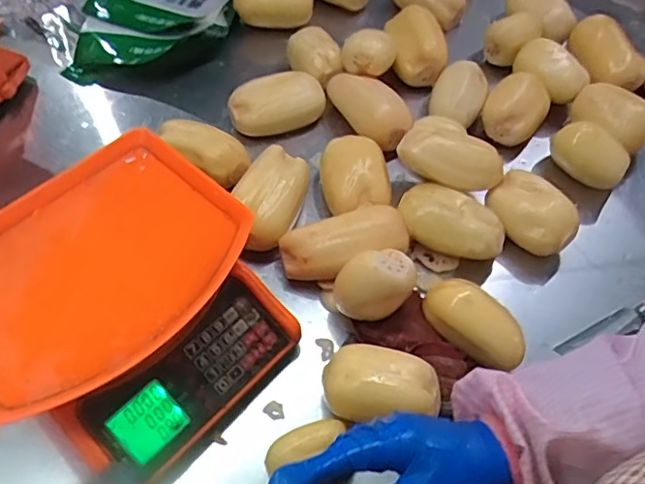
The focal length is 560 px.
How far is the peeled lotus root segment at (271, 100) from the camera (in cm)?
79.1
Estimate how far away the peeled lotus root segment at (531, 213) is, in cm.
70.8
